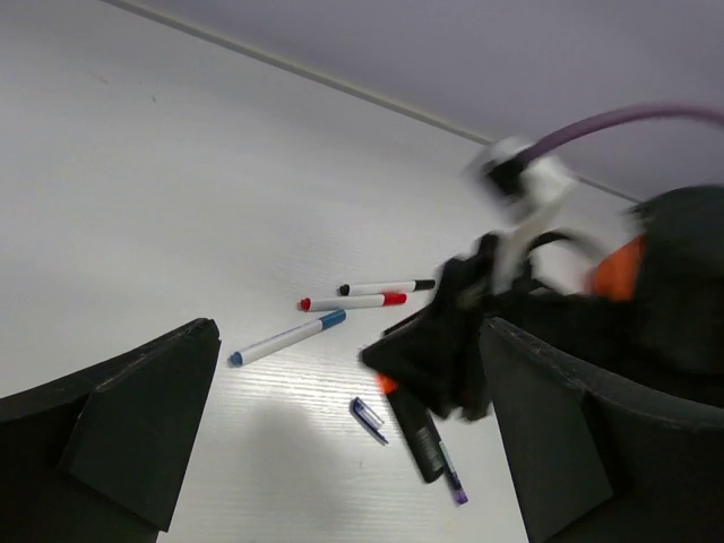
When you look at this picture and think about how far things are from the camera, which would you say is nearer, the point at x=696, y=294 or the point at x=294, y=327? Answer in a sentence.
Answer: Comparing how far the point at x=696, y=294 and the point at x=294, y=327 are from the camera, the nearer is the point at x=696, y=294.
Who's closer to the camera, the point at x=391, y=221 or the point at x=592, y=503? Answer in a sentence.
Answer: Of the point at x=391, y=221 and the point at x=592, y=503, the one in front from the camera's view is the point at x=592, y=503.
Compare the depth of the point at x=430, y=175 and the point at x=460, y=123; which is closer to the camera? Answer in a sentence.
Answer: Between the point at x=430, y=175 and the point at x=460, y=123, the one that comes first in depth is the point at x=430, y=175.
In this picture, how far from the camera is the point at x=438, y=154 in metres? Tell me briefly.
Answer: The scene depth at the point at x=438, y=154 is 0.663 m.
